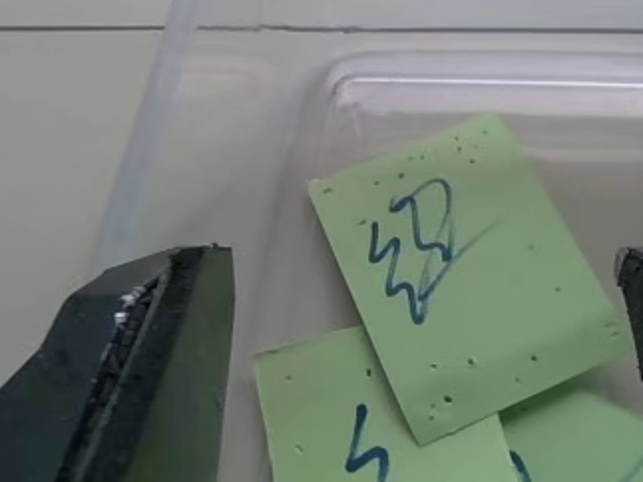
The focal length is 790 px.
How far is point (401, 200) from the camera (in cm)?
18.7
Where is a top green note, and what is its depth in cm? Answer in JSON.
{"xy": [466, 271], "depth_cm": 17.4}
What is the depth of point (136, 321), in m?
0.072
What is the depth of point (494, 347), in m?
0.164
